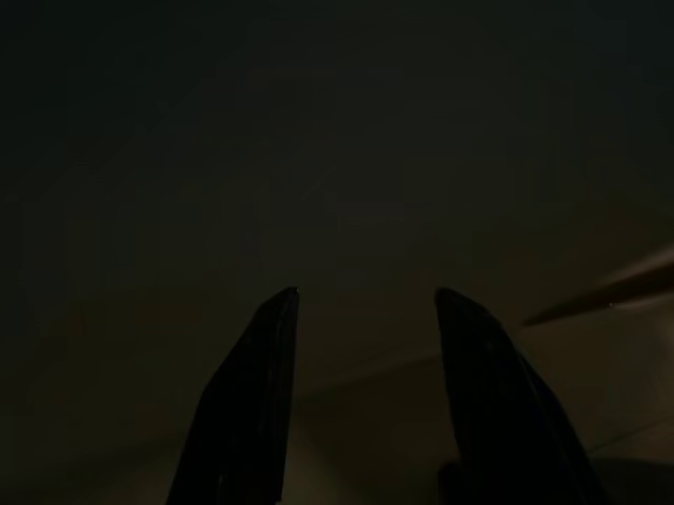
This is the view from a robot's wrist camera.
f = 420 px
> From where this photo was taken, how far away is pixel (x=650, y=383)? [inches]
30.7 inches
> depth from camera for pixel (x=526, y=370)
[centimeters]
7.6 centimeters
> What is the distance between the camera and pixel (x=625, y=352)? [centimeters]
75.9 centimeters
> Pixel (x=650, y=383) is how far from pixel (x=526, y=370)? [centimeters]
91.9 centimeters
